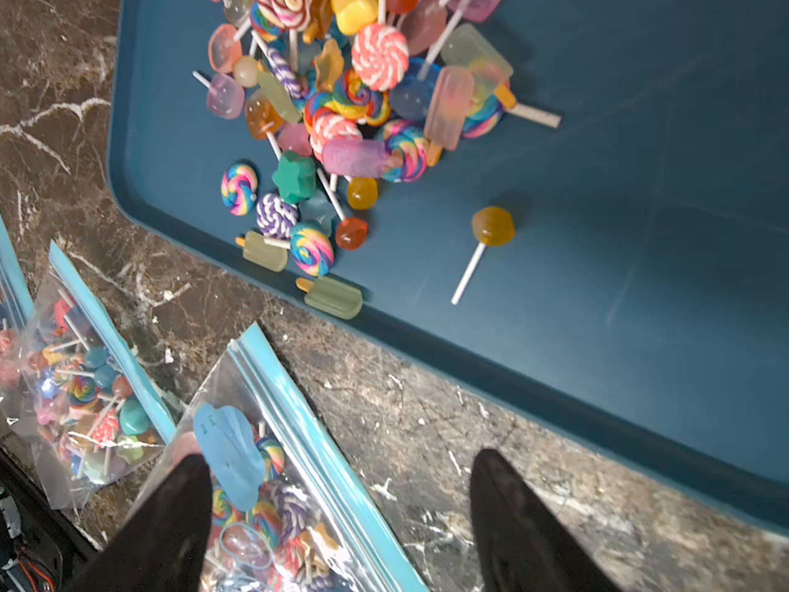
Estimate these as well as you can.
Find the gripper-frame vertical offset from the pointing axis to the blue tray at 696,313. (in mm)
Up 8 millimeters.
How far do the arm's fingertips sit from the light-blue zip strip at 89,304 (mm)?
About 264 millimeters.
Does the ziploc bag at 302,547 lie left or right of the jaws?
Left.
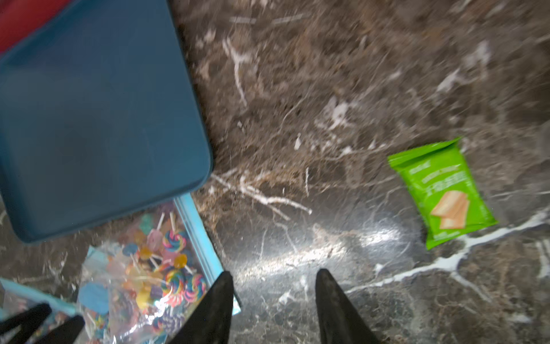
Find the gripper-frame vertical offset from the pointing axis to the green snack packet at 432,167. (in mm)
Up 20 millimeters.
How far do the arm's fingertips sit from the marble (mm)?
About 165 millimeters.
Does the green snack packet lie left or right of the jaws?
Right.
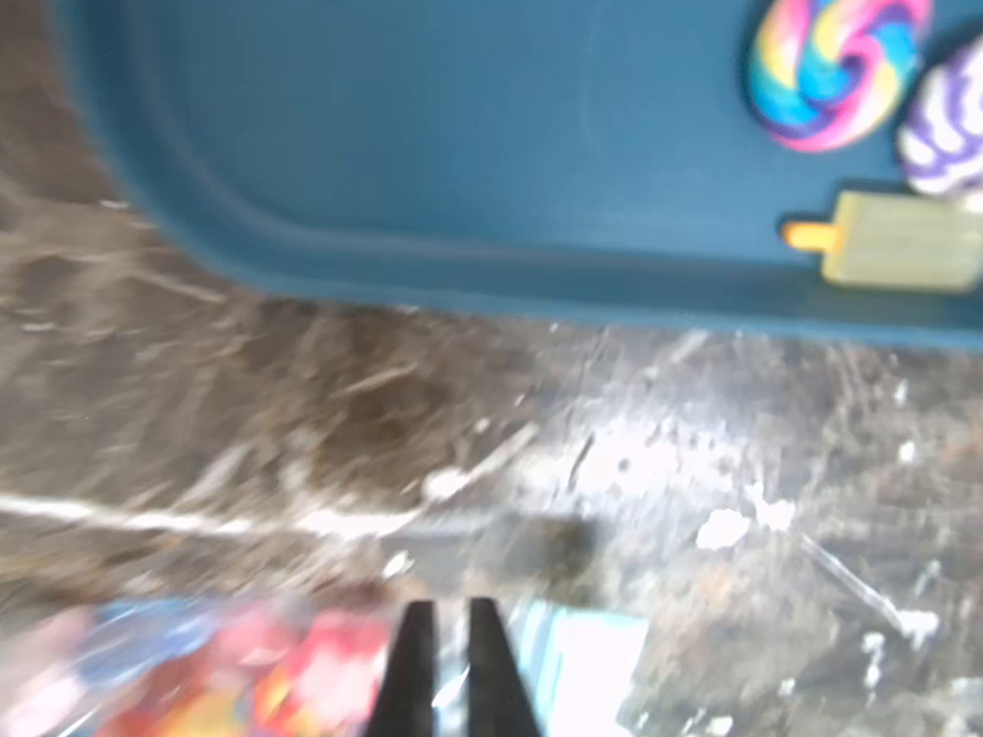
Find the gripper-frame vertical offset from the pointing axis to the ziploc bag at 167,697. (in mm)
Down 27 millimeters.
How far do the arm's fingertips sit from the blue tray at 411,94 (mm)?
About 90 millimeters.
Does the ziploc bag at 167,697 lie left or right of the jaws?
Left.
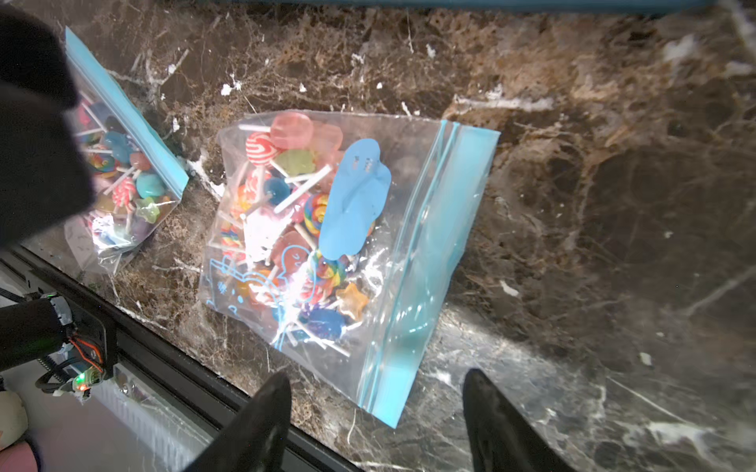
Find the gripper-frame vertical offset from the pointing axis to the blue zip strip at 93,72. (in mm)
Up 102 millimeters.
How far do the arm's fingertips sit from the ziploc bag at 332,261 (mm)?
About 58 millimeters.
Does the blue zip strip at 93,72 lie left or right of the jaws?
Left.
